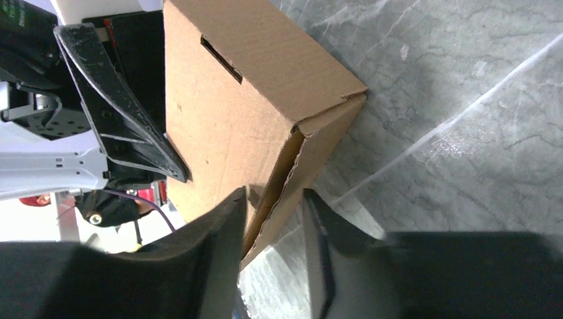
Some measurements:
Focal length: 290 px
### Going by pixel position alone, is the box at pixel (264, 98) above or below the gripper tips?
Above

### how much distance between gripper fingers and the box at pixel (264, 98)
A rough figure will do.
About 56 millimeters

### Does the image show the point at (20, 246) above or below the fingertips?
Below

